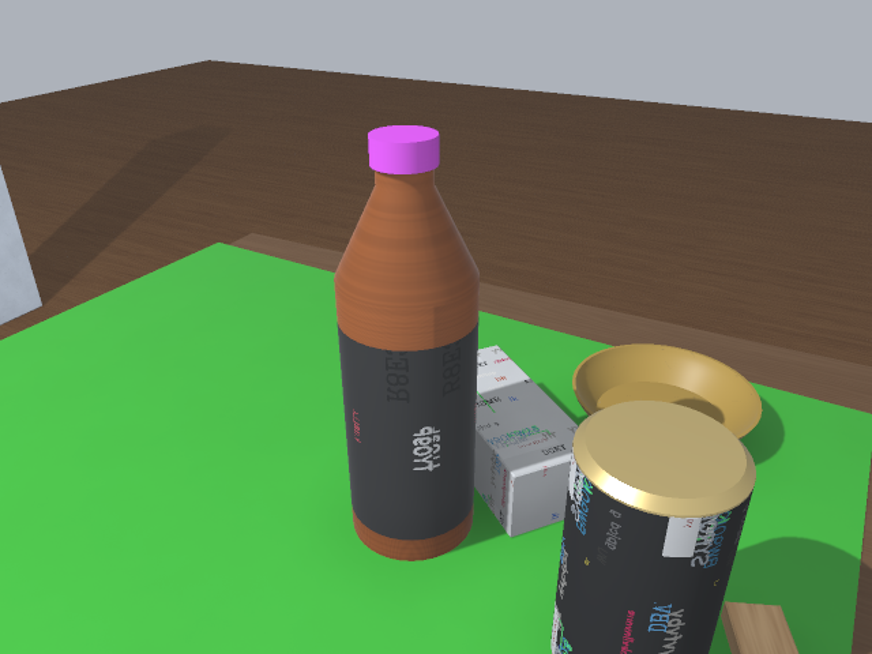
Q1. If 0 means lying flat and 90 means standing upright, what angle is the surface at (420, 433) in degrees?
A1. 90

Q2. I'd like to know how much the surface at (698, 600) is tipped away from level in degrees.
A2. 90

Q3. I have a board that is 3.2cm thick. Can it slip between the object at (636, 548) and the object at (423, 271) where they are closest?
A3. yes

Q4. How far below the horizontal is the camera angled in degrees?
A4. 29

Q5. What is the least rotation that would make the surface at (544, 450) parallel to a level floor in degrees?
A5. 0

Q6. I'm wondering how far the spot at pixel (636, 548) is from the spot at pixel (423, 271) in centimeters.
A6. 13.7

